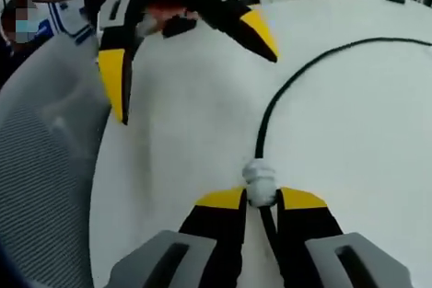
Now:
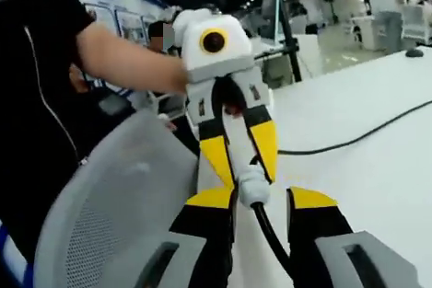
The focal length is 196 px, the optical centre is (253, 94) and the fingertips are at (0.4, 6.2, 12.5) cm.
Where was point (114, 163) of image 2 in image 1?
[22, 103]
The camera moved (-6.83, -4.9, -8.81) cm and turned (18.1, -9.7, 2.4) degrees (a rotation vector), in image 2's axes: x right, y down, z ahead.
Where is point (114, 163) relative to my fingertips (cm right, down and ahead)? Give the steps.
In image 1: (22, 103)
Lens distortion: too large to triangulate
Depth by eye ~ 22.4 cm
Right of the camera ~ -20.7 cm
Down from the camera ~ 10.3 cm
From the fingertips = (right, down, depth) - fingertips = (-20.7, 10.3, 22.4) - (0.4, 6.2, 12.5) = (-21.1, 4.1, 9.9) cm
Would closing now pinch that exact spot? no
